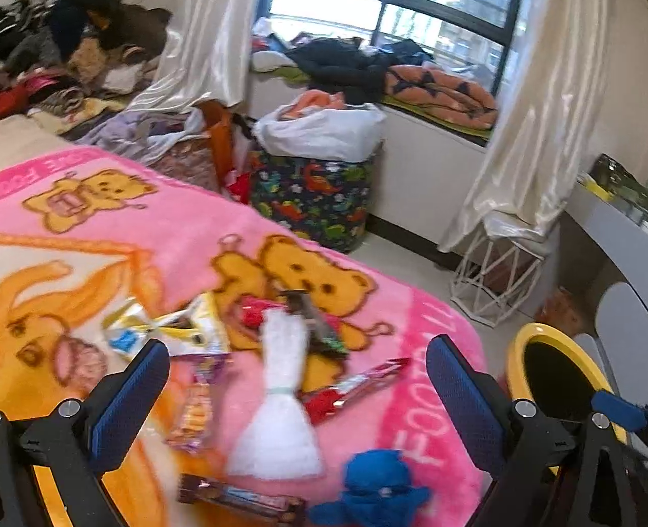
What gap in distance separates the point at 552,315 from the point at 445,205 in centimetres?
72.6

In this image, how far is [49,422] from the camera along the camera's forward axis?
0.047 metres

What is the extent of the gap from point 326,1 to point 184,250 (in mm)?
2352

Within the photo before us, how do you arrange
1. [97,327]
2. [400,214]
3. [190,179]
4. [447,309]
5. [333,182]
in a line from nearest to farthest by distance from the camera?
[97,327], [447,309], [333,182], [190,179], [400,214]

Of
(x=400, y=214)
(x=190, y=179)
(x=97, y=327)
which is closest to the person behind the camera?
(x=97, y=327)

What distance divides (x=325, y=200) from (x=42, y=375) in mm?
1076

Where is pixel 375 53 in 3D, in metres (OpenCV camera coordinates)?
(0.281, -1.032, 1.301)

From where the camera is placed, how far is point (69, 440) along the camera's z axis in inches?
1.77

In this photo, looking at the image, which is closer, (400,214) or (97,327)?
(97,327)

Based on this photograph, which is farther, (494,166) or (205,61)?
(205,61)

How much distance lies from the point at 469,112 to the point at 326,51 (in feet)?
2.533

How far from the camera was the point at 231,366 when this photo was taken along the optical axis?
244mm

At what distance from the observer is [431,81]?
1.228 metres

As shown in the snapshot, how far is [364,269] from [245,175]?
1308mm

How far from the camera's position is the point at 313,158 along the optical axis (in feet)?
3.515

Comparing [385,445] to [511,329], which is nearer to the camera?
[385,445]

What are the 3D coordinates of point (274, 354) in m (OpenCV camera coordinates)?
(-0.037, 0.071, 0.236)

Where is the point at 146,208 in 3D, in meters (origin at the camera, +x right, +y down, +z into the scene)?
(-0.252, -0.079, 0.398)

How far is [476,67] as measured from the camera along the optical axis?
122.9 cm

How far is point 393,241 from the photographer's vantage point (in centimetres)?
162.0

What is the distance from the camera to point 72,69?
86.0 cm

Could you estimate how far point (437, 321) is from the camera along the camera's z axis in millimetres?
376

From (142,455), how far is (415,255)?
5.124 feet
